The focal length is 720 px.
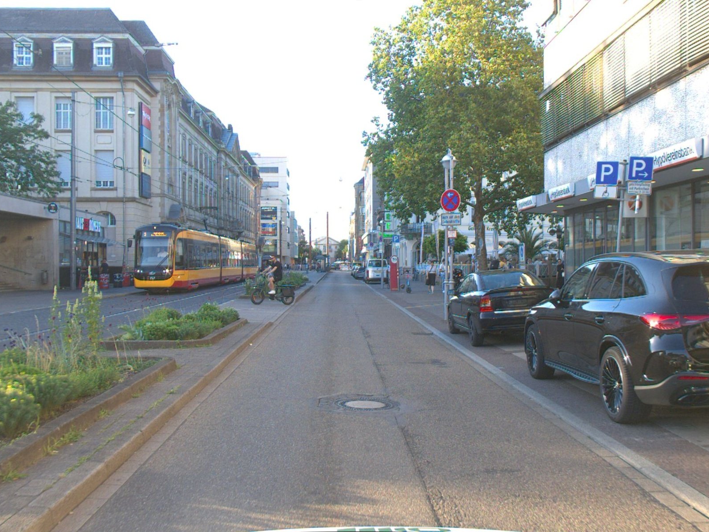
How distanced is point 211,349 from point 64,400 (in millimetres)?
5849

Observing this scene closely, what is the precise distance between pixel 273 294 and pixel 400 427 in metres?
20.7

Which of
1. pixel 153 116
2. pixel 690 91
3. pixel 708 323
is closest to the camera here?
pixel 708 323

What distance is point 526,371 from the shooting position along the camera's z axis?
10.6 metres

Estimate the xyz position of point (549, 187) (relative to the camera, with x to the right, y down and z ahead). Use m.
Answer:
(6.40, -2.46, 23.52)

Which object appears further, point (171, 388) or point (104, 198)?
point (104, 198)

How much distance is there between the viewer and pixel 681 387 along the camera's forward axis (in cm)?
623

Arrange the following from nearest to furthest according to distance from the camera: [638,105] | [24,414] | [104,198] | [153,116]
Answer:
1. [24,414]
2. [638,105]
3. [104,198]
4. [153,116]

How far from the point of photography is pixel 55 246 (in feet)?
138

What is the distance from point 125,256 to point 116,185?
600 cm

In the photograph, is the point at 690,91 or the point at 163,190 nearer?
the point at 690,91

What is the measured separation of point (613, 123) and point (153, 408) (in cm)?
1463

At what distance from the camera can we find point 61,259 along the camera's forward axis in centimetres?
4260

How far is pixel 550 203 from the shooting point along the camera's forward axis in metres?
20.6

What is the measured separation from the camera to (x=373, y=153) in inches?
1718

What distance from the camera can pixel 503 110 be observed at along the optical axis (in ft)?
132

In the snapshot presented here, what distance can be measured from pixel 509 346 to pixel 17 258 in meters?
36.1

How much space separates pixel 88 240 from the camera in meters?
47.9

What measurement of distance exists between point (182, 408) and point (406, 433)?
248cm

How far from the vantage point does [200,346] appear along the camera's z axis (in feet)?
40.1

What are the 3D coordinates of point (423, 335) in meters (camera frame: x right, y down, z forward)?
(1.59, 1.52, 16.32)

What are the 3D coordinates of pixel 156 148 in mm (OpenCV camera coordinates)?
(-18804, -10622, 67933)

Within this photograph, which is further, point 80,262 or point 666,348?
point 80,262
